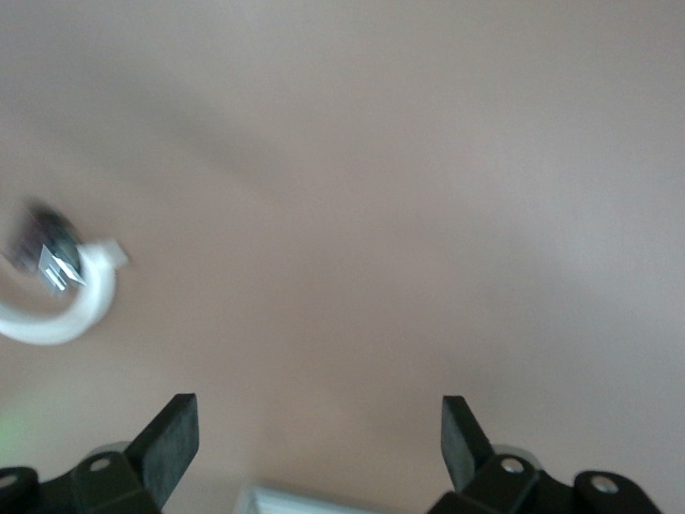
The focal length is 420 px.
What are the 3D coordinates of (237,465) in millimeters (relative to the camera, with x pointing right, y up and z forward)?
(-133, -249, 504)

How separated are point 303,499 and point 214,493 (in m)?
0.11

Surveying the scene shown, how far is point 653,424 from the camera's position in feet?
1.49

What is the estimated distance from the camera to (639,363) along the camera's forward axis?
0.43m

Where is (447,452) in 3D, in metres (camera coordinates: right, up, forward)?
(0.034, -0.064, 0.139)

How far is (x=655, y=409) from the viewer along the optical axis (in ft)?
1.47

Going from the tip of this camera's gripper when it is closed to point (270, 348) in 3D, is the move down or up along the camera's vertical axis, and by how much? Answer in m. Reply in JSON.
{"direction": "down", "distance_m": 0.031}

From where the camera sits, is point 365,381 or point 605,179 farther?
point 365,381

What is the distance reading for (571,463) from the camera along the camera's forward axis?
0.48 metres

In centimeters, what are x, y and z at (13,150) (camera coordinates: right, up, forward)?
(-31.5, 10.5, 39.0)

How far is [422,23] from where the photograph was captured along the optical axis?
0.34m

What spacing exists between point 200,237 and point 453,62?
281mm

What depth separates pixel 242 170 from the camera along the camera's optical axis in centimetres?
38.6

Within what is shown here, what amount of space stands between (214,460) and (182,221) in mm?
300

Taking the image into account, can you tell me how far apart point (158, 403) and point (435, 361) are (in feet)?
1.05

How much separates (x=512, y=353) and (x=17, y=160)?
527mm

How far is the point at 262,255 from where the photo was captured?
0.41 m

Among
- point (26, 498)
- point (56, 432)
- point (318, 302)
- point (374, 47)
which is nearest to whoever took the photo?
point (26, 498)

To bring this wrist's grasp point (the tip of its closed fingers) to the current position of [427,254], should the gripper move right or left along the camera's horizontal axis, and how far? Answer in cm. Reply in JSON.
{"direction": "right", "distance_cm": 9.0}

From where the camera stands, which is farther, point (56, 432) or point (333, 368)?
point (56, 432)

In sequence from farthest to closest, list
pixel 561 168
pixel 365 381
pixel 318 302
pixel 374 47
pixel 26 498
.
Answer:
1. pixel 365 381
2. pixel 318 302
3. pixel 561 168
4. pixel 374 47
5. pixel 26 498

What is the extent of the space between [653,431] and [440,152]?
0.39 m

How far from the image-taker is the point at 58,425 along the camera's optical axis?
0.50 metres

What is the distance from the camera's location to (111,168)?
391 mm

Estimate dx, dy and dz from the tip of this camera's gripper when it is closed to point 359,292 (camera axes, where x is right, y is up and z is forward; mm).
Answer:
(24, 31, 257)

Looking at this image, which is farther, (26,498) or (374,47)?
(374,47)

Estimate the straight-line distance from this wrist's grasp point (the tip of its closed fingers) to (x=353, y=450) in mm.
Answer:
362
